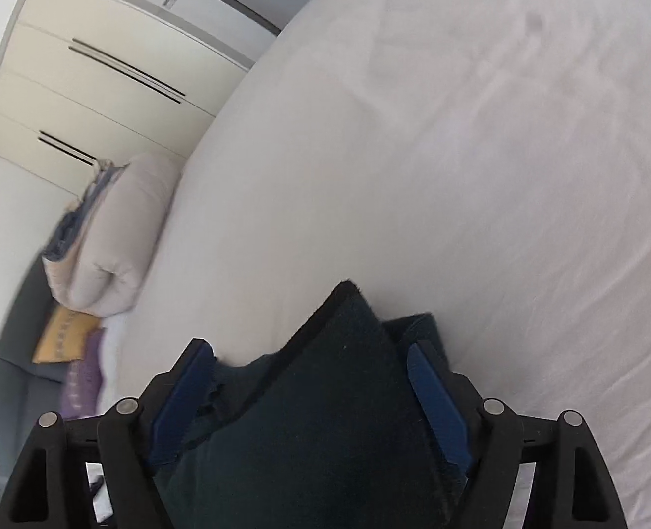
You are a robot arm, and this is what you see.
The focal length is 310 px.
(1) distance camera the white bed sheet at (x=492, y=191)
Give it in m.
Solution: 0.137 m
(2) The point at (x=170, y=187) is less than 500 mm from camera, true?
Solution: no
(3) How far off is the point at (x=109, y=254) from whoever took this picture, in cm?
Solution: 81.4 cm
